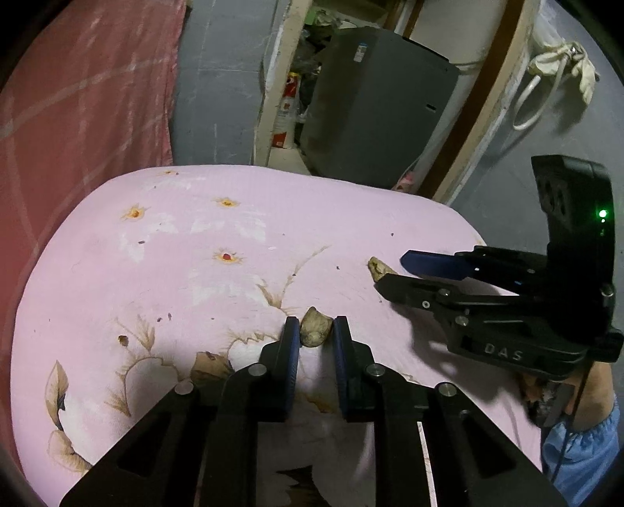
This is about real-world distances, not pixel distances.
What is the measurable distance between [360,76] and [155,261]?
3.277 feet

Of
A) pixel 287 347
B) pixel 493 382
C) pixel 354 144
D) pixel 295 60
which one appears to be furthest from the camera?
pixel 295 60

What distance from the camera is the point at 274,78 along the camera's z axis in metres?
0.418

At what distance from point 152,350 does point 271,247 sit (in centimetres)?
9.5

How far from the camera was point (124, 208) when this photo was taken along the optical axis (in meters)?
0.124

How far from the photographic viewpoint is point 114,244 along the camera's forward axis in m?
0.108

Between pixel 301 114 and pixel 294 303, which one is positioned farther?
pixel 301 114

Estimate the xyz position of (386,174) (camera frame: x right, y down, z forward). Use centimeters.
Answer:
(38.1, -45.9, 114.6)

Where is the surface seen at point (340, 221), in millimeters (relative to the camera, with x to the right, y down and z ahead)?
(22, -33, 190)

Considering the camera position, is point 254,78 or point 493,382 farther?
point 254,78

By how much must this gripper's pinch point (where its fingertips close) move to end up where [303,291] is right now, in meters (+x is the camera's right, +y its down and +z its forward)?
(-0.006, -0.018, 0.008)

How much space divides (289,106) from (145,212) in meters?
1.419

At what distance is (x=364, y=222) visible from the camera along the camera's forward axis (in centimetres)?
19.8

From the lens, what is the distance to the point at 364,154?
1.020m

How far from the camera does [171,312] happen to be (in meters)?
0.101

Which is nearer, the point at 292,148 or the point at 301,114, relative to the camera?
the point at 301,114

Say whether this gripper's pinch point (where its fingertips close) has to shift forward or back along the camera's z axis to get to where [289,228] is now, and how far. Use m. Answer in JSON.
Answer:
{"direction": "forward", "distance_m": 0.037}

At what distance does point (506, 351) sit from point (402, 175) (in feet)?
4.023

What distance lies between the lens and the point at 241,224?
0.154 metres

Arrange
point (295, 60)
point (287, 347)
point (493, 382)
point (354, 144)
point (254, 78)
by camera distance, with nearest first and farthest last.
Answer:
point (287, 347)
point (493, 382)
point (254, 78)
point (354, 144)
point (295, 60)

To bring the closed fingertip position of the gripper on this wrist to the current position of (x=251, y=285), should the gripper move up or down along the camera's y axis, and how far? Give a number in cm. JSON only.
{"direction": "up", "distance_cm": 2.2}

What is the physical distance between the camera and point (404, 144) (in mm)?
1008

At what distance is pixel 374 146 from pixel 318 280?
3.455ft

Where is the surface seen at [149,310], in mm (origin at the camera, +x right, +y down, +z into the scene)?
(-81, 24, 97)

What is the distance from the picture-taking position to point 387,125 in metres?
0.912

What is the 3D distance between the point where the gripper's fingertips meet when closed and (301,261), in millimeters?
42
